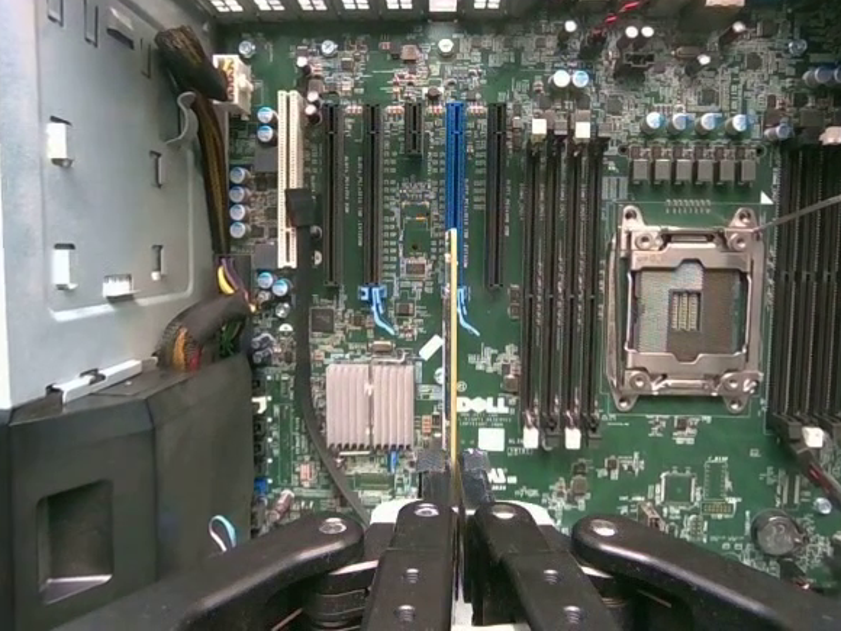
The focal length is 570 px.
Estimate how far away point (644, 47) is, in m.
0.28
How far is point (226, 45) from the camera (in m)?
0.29
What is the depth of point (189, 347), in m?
0.23
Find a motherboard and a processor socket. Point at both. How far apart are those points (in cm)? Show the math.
Motherboard: at (553, 267), depth ≈ 28.8 cm
Processor socket: at (685, 290), depth ≈ 28.5 cm
Offset across the image ≈ 6.7 cm
Depth offset = 28.8 − 28.5 = 0.3 cm
Distance = √(offset across the image² + depth offset²) = √(6.7² + 0.3²) = 6.7 cm
